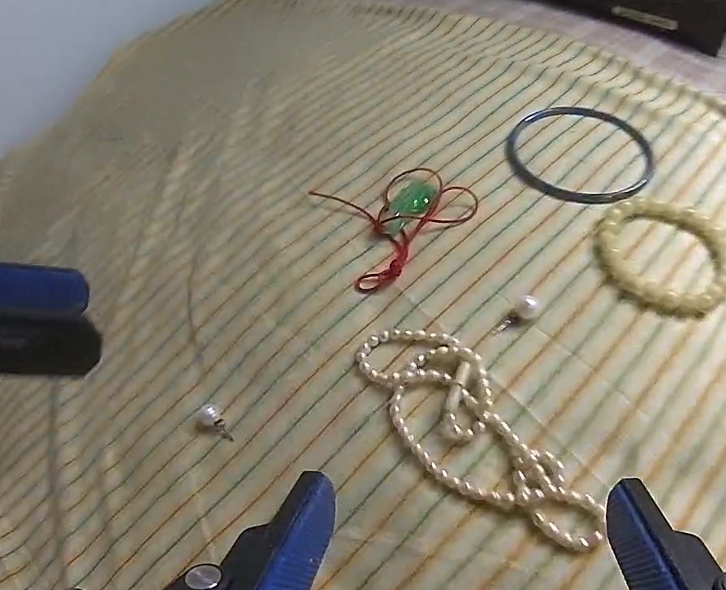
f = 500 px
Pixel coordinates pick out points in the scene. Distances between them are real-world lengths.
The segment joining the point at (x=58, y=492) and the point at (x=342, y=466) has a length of 137 millimeters.
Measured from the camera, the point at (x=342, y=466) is 160 millimeters away.
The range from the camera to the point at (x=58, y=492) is 182 millimeters.
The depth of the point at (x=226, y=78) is 322 millimeters.
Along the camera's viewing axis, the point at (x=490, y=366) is 165 millimeters out.
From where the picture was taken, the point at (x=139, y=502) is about 171 millimeters away.
